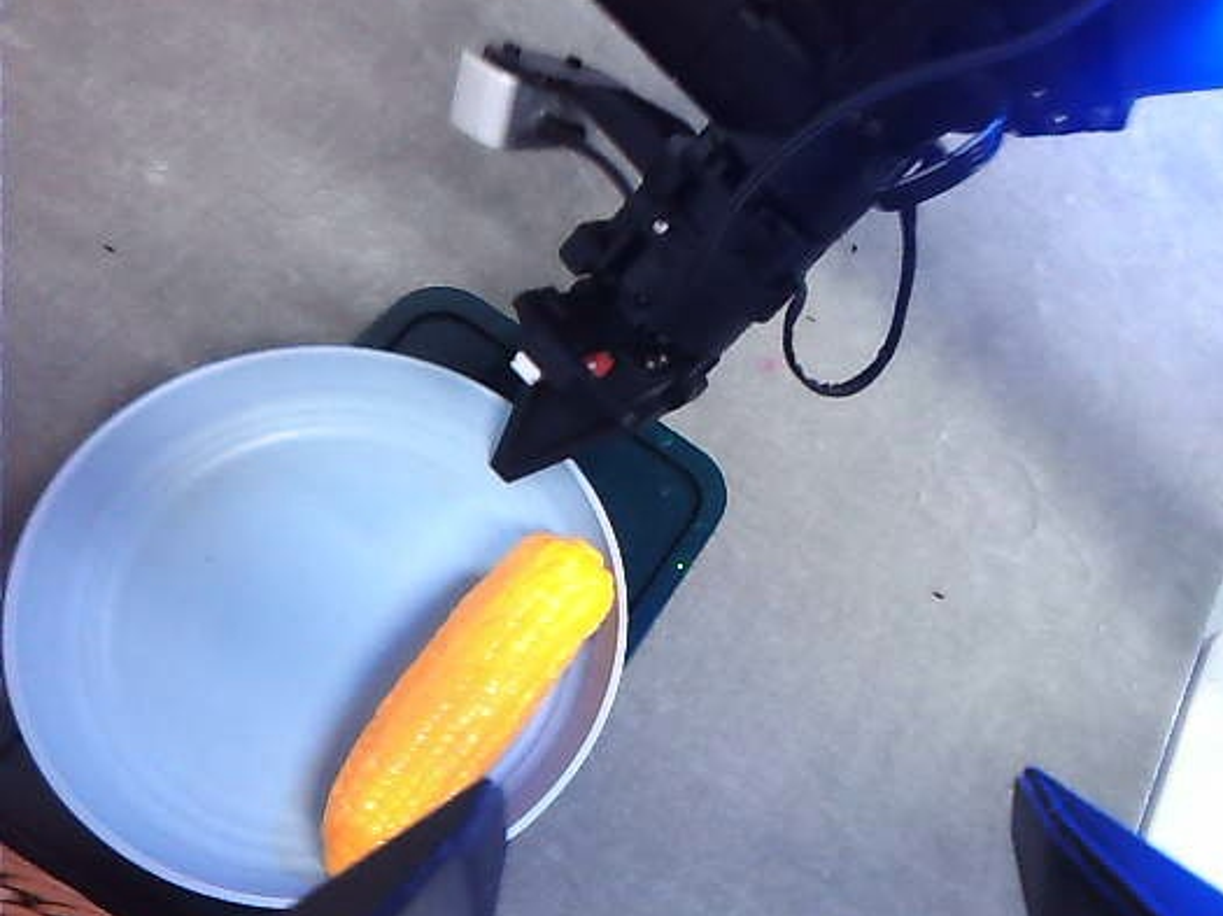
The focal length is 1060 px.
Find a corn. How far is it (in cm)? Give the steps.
Location: (509, 639)
Edge pixels: (329, 870), (588, 543)
Apparent span = sqrt((588 - 329)**2 + (870 - 543)**2) = 417 px
True span ~ 14.1 cm
Depth = focal length * true span / apparent span = 1060 * 14.1 / 417 = 35.8 cm
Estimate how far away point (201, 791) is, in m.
0.363
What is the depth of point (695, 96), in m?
0.291
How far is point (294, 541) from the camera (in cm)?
40.8
